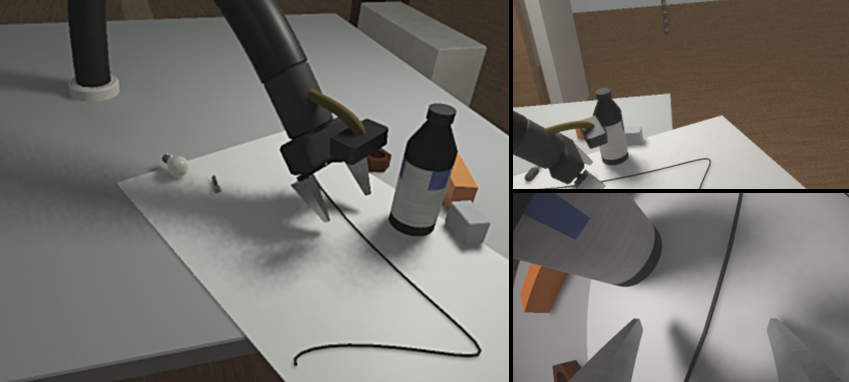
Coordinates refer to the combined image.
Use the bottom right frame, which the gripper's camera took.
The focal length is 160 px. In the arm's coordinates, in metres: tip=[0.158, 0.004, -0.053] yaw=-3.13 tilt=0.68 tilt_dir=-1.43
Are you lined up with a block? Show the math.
Block: pixel (541, 288)
Going straight down, the gripper lands at: (707, 323)
Gap right in the picture: about -0.166 m
Gap up in the picture: about 0.029 m
Picture right, in the arm's axes = (cos(yaw), sin(yaw)) = (cos(-3.13), sin(-3.13)) = (-1.000, -0.012)
Picture up, in the arm's axes = (-sin(yaw), cos(yaw)) = (0.012, -1.000)
Move = gap right * picture right + gap up * picture up = -0.166 * (-1.000, -0.012) + 0.029 * (0.012, -1.000) = (0.166, -0.027) m
Target = tip + move = (0.158, 0.004) + (0.166, -0.027) = (0.324, -0.023) m
Length of the move = sqrt(0.166^2 + (-0.027)^2) = 0.168 m
Lined up (within 0.02 m)? 0.168 >= 0.02, so no
